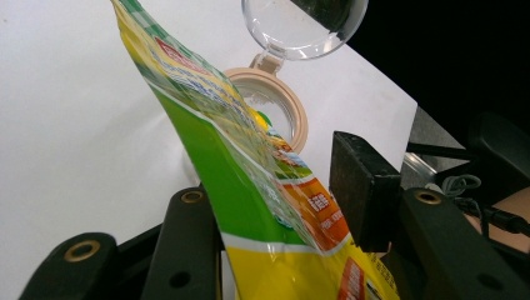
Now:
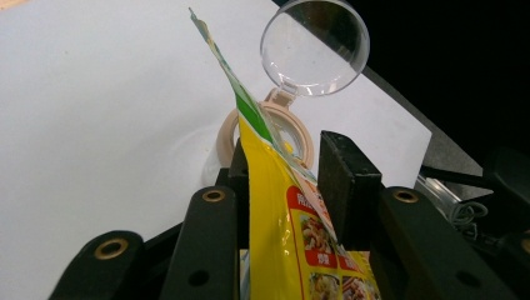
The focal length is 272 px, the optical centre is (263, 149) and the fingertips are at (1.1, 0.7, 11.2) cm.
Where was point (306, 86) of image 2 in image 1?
[296, 48]
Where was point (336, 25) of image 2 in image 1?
out of view
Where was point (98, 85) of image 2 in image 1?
[51, 59]
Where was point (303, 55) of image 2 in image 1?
[291, 10]
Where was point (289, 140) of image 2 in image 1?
[278, 112]
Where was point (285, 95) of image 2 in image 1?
[272, 60]
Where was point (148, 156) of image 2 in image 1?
[118, 140]
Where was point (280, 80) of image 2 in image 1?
[266, 42]
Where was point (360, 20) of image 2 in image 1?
out of view
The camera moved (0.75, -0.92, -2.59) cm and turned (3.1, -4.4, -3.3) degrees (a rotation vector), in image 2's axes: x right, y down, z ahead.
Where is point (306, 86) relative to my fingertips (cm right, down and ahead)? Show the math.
In image 1: (296, 48)
Lens distortion: small
With the camera's turn undone = (296, 48) rotated by (-3.1, 4.4, 3.3) degrees = (322, 66)
Parallax in y = 66 - 86 = -20 px
Pixels from centre = 66 - 149 = -83 px
Depth = (focal length * move down - pixels from centre * move ahead) / parallax = (272 * (-0.92) - (-83) * (-2.59)) / (-20) = (-250.24 - 214.97) / (-20) = -465.21 / (-20) = 23.3 cm
Right of the camera = (x - centre x) * depth / focal length = (306 - 263) * 23.3 / 272 = 3.7 cm
Down from the camera = (y - centre y) * depth / focal length = (86 - 149) * 23.3 / 272 = -5.4 cm
Offset = (right, down, depth) - fingertips = (3.7, -5.4, 23.3) - (1.1, 0.7, 11.2) = (2.6, -6.1, 12.1) cm
Between the fingers? no
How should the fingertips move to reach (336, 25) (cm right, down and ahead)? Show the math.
In image 1: out of view, so can't triangulate
Estimated depth ≈ 19.0 cm
Right of the camera = (x - centre x) * depth / focal length = (336 - 263) * 19.0 / 272 = 5.1 cm
Down from the camera = (y - centre y) * depth / focal length = (25 - 149) * 19.0 / 272 = -8.7 cm
Offset = (right, down, depth) - fingertips = (5.1, -8.7, 19.0) - (1.1, 0.7, 11.2) = (4.0, -9.4, 7.8) cm
Between the fingers? no
